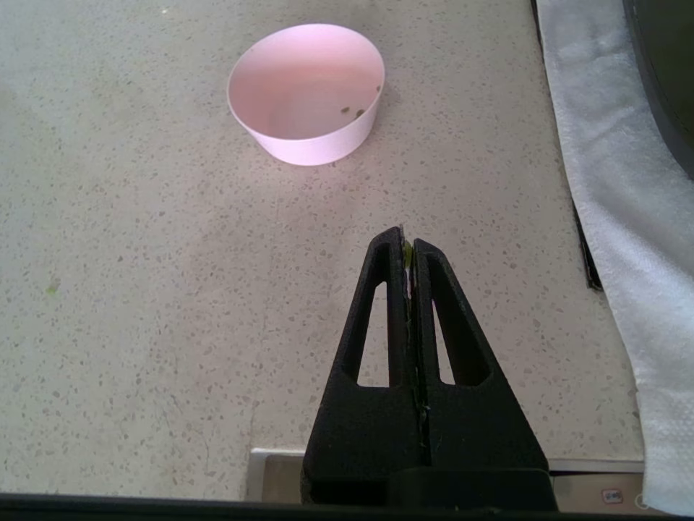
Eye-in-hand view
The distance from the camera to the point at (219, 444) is 28.5 centimeters.
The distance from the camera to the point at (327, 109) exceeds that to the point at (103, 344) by 7.0 centimeters.
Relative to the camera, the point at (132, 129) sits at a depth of 41.2 centimeters.
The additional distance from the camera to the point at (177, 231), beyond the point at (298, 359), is 5.6 centimeters.
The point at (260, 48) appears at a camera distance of 39.8 centimeters.
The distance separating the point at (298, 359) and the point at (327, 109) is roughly 21.3 centimeters.
